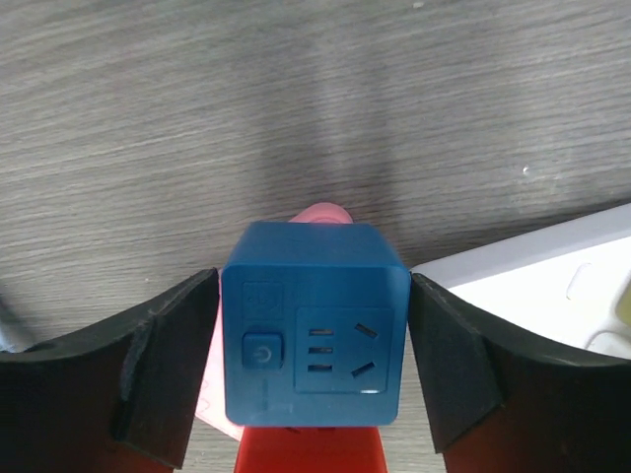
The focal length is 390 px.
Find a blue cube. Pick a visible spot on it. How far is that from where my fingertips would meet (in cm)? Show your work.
Where the fingertips would meet: at (309, 282), depth ≈ 14.9 cm
Blue cube: at (316, 293), depth ≈ 11.7 cm
Forward = object depth - fingertip depth = 11.7 - 14.9 = -3.2 cm
Right of the fingertips ≈ 0.3 cm
Down from the fingertips ≈ -0.1 cm
Straight-line distance = √(forward² + right² + down²) = √((-3.2)² + 0.3² + (-0.1)²) = 3.2 cm
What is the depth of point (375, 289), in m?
0.118
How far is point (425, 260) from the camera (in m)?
0.200
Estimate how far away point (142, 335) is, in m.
0.088
